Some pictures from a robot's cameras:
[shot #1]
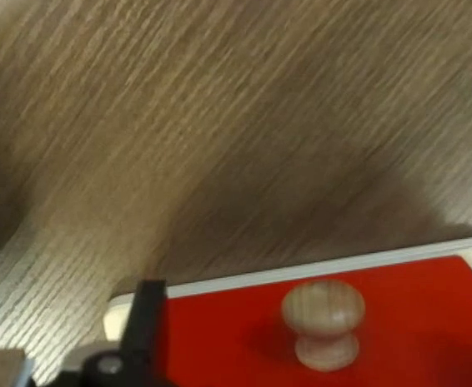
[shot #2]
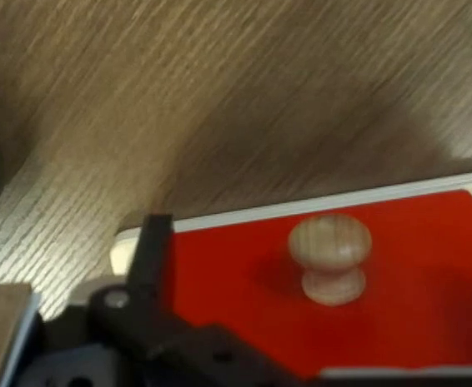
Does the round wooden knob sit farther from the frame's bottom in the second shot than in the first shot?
yes
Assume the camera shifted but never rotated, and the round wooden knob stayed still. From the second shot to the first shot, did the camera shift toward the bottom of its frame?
no
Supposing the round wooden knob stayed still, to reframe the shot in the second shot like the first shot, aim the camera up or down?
up
